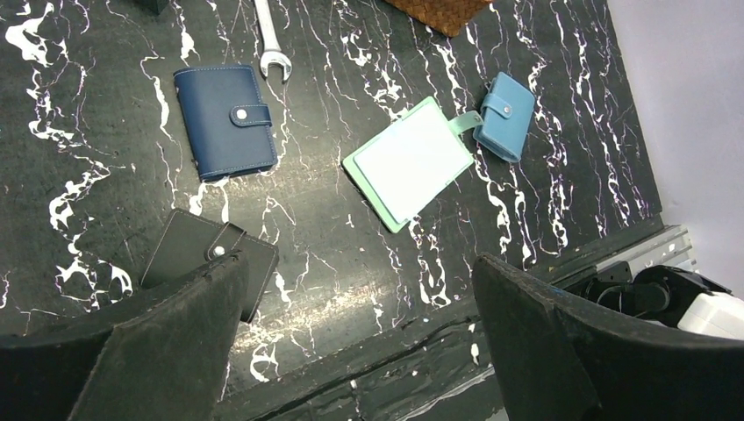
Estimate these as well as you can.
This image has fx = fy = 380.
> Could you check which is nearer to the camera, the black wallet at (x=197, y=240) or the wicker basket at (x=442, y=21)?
Weighing the black wallet at (x=197, y=240) against the wicker basket at (x=442, y=21) for camera distance, the nearer is the black wallet.
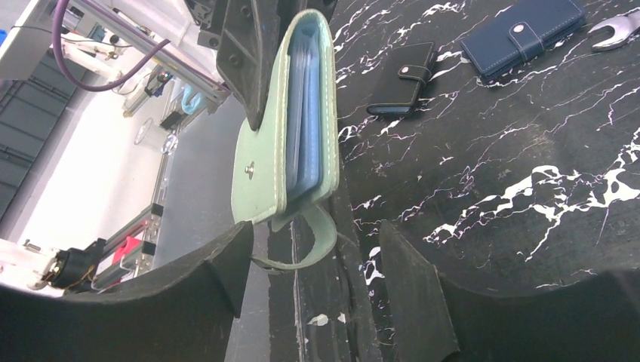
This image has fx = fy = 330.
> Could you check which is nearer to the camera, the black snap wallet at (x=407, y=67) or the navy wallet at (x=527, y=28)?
Weighing the black snap wallet at (x=407, y=67) against the navy wallet at (x=527, y=28) for camera distance, the nearer is the navy wallet.
